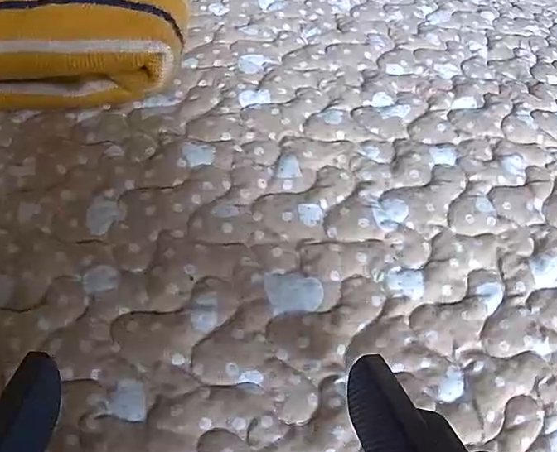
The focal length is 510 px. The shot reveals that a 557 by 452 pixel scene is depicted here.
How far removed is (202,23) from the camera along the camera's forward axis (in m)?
0.242

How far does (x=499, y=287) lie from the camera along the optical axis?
164 mm

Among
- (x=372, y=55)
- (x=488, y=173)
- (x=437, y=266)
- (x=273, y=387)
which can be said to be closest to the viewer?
(x=273, y=387)

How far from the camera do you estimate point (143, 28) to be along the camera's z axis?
0.170 m

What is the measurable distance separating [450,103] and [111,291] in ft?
0.549

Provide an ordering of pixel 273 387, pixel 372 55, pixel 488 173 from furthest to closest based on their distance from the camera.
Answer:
pixel 372 55 > pixel 488 173 > pixel 273 387

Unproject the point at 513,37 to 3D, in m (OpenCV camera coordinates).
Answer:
(0.143, -0.109, 0.265)

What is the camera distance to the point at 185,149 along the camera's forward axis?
18.6 cm

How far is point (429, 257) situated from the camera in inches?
6.69

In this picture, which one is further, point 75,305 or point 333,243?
point 333,243

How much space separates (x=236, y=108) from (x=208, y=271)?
78 millimetres

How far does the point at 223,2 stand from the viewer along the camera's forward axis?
0.258m

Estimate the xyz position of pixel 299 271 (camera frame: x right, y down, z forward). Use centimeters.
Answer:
(0.7, 1.4, 16.2)

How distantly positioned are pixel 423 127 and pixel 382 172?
36 mm

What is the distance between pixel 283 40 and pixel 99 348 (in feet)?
0.561

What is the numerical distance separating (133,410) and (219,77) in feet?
0.476

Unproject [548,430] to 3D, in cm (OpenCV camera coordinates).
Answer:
(8.7, 6.2, 13.5)

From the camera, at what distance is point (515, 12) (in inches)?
11.28

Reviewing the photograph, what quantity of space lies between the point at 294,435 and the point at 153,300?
5.8 cm

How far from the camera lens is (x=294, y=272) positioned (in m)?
0.162

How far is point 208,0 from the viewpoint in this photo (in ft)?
0.845

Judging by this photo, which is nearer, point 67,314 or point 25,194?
point 67,314

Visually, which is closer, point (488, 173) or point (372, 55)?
point (488, 173)
